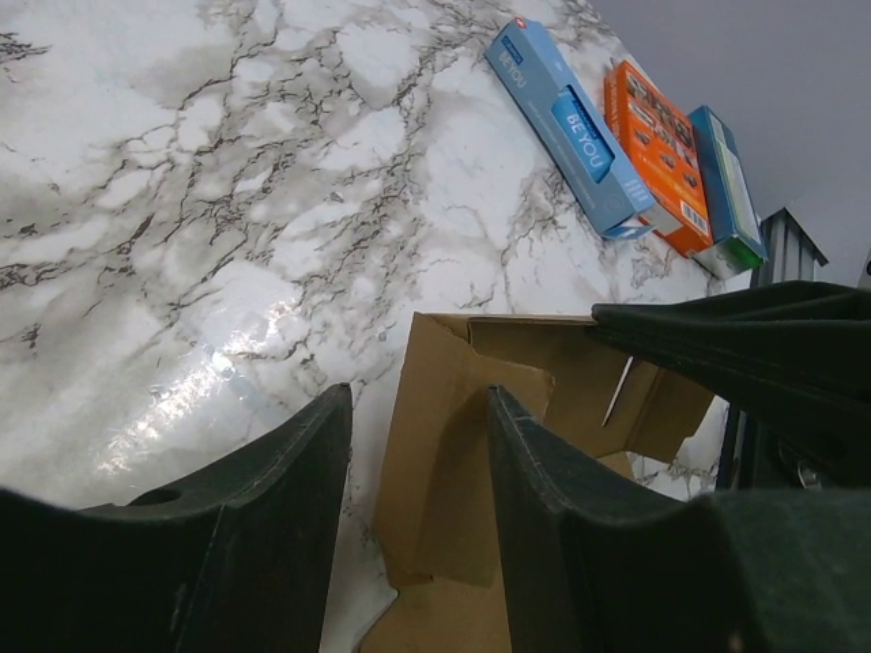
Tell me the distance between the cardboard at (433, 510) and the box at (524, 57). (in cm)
~32.4 cm
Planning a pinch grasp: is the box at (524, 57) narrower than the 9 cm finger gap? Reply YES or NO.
YES
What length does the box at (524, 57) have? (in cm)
~17.3 cm
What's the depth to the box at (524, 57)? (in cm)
~36.6 cm
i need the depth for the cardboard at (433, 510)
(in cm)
~16.1 cm
